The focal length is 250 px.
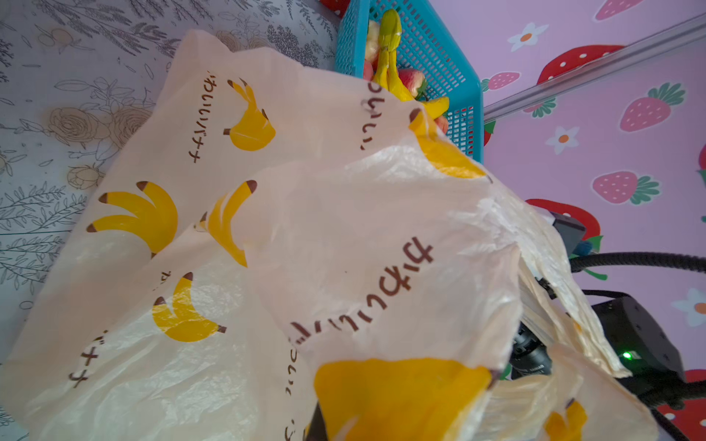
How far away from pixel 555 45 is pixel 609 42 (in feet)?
0.35

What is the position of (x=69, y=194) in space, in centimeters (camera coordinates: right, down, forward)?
(-22.0, -2.8, 19.7)

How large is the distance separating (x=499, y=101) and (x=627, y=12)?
0.26 meters

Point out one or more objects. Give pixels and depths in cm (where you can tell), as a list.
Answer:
- metal rail (588,73): 56.4 cm
- pale peach plastic bag (305,229)
- black cable (649,259)
- pink strawberry wall (588,31): 48.0 cm
- green light (626,355): 19.3 cm
- blue mesh basket (439,50)

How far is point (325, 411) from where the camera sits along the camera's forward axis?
0.07 m

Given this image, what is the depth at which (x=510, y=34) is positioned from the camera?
0.48m

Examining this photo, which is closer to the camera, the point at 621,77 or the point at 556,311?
the point at 556,311

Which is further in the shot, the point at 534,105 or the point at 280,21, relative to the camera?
the point at 534,105

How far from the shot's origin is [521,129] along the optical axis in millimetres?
676

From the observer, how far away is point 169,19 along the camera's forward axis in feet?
0.82

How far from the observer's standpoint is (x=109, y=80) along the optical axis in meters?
0.22

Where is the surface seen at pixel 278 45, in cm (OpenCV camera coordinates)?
(-8.7, -23.3, 33.0)

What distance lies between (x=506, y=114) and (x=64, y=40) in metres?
0.87

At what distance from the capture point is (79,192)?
7.93 inches

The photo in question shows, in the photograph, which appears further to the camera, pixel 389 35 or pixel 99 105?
pixel 389 35

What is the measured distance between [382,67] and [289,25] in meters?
0.14

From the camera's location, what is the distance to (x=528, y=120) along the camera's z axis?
2.179 ft

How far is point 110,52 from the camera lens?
22.0 centimetres
